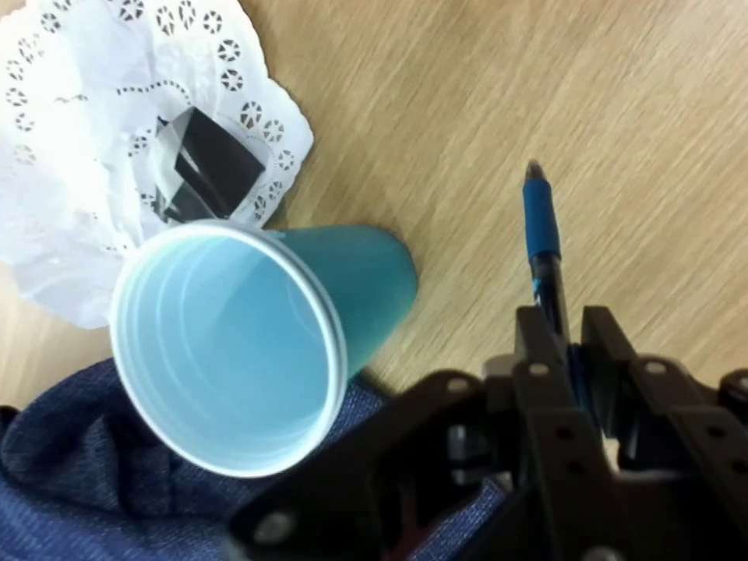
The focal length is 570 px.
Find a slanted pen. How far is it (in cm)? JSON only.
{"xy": [541, 221], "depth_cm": 19.2}
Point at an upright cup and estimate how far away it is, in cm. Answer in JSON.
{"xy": [263, 347], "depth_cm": 28.0}
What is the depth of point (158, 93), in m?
0.32
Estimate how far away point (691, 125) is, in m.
0.26
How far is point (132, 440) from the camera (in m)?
0.36
